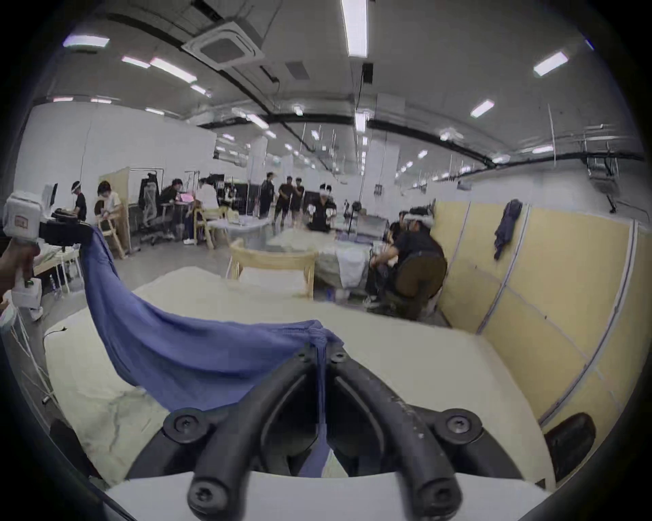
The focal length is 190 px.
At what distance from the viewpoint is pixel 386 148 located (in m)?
5.52

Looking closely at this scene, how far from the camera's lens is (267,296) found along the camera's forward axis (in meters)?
0.99

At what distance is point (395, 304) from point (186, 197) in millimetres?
3863

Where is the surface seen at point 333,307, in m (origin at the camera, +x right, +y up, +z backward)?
(0.037, -0.248, -1.012)

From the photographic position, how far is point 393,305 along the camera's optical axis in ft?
5.00

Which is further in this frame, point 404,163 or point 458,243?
point 404,163

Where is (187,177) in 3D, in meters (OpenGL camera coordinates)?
(-3.779, 2.279, -4.039)

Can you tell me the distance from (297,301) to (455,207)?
235.3cm

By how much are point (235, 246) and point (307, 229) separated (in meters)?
2.05

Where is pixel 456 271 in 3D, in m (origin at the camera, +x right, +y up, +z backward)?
(1.486, -0.123, -1.886)

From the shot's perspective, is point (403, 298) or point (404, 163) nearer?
point (403, 298)

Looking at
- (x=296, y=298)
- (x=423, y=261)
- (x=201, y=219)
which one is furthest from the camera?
(x=201, y=219)

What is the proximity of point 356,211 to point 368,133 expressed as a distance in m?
3.11

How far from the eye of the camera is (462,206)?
6.474ft

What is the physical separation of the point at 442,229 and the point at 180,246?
4239mm

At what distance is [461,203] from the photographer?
198.5cm

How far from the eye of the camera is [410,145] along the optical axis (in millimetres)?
6181

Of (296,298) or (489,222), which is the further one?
(489,222)

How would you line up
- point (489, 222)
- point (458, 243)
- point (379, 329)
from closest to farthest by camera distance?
point (379, 329)
point (489, 222)
point (458, 243)

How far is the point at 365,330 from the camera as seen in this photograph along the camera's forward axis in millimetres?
853

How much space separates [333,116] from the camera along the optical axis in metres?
4.95

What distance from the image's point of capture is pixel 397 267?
1381 millimetres

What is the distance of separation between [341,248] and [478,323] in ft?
5.36
